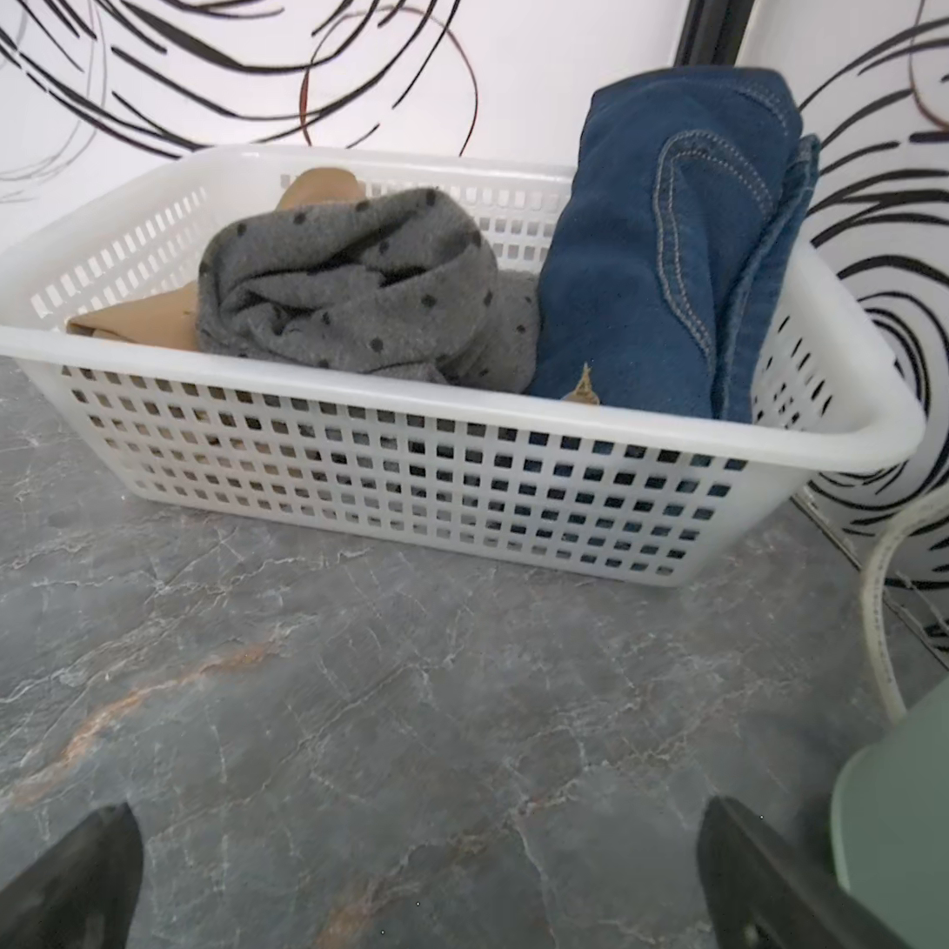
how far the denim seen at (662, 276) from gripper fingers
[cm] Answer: That's about 21.1 cm.
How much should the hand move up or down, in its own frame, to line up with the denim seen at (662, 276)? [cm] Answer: The gripper should go 5.9 cm up.
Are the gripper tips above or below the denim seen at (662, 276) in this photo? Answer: The gripper tips appear below the denim seen at (662, 276) in the photo.
